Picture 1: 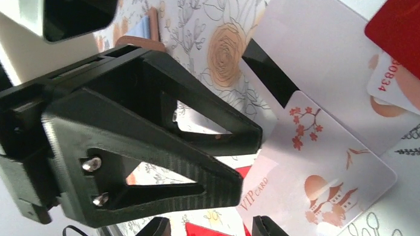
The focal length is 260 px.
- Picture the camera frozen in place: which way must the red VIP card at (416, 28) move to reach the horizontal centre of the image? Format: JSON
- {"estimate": "left"}
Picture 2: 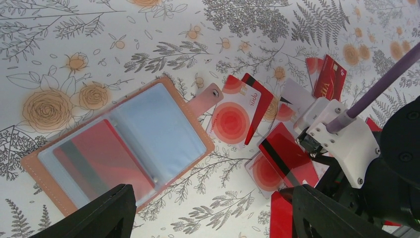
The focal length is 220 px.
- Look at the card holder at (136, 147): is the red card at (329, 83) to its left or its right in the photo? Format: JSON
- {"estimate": "right"}
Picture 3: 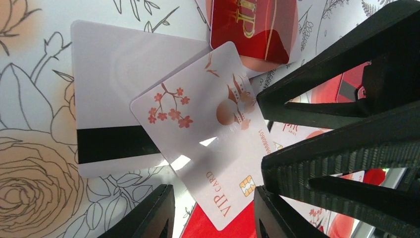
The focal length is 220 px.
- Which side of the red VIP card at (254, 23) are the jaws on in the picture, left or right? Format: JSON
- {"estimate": "left"}
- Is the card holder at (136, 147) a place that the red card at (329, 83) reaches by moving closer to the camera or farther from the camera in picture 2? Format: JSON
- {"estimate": "closer"}
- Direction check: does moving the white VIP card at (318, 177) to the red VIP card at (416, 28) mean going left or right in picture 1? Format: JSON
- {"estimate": "right"}
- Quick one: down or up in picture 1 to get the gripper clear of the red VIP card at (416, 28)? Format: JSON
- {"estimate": "down"}
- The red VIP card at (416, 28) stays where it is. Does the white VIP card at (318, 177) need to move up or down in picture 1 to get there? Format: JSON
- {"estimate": "up"}
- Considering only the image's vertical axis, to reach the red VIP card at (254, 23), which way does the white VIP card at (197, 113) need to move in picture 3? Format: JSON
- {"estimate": "up"}
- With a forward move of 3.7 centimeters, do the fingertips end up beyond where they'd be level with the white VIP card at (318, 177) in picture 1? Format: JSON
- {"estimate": true}
